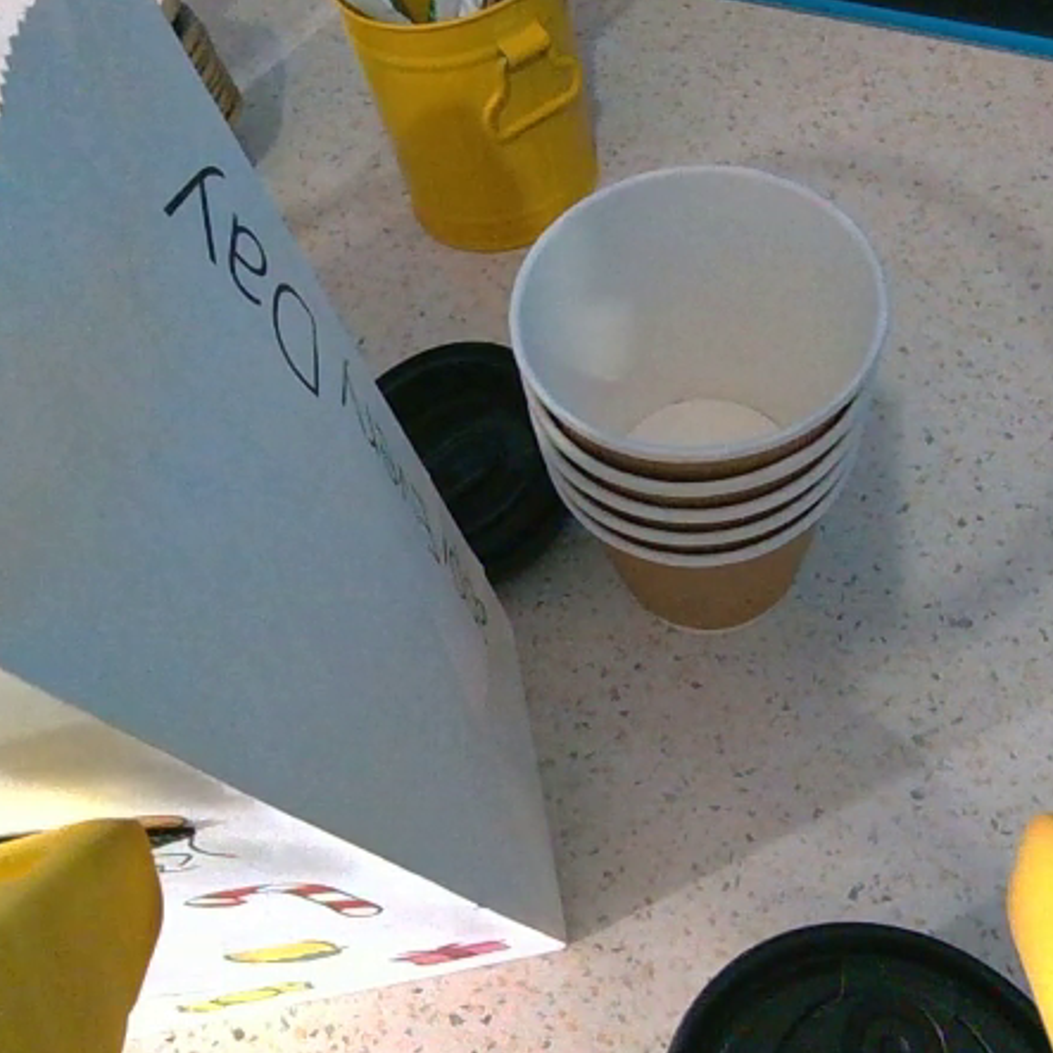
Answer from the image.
Prompt: Which of the black lid at 455,398 or the handle at 524,46 survives longer if the picture is cropped upward from its bottom?
Response: The handle.

Prompt: Which side of the frame, left or right, holds the white paper bag at 117,469?
Response: Left.

